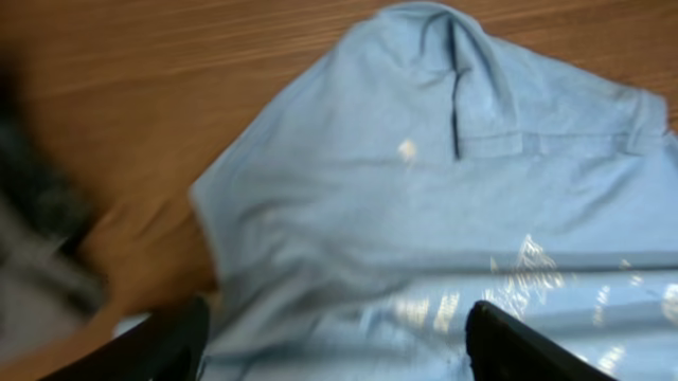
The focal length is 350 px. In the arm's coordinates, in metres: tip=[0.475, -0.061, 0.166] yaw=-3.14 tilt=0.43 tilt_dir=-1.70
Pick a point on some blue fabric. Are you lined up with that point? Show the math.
Blue fabric: pixel (448, 176)
Where the gripper would land: (325, 229)
Gap right in the picture ≈ 0.095 m
Gap up in the picture ≈ 0.042 m
Picture right, in the arm's axes = (cos(yaw), sin(yaw)) = (cos(-3.14), sin(-3.14)) = (-1.000, -0.002)
Picture up, in the arm's axes = (-sin(yaw), cos(yaw)) = (0.002, -1.000)
Move = gap right · picture right + gap up · picture up = 0.095 · (-1.000, -0.002) + 0.042 · (0.002, -1.000) = (-0.095, -0.042) m
New position = tip + move = (0.475, -0.061) + (-0.095, -0.042) = (0.380, -0.103) m
Distance to move = √((-0.095)² + (-0.042)²) = 0.104 m
Lined up (within 0.02 m)? 0.104 ≥ 0.02, so no
